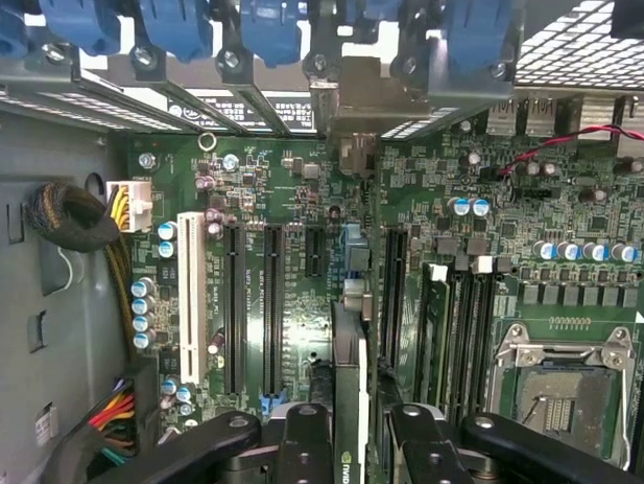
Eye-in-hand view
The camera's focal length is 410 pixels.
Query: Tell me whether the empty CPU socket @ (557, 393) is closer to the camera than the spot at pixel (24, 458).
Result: no
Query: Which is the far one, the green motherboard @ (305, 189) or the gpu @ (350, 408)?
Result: the green motherboard
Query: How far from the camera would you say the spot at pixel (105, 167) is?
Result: approximately 19.7 cm
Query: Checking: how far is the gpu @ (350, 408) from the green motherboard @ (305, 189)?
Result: approximately 11.0 cm
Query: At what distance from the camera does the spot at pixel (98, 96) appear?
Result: approximately 11.5 cm
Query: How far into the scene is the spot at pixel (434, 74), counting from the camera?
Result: approximately 9.4 cm
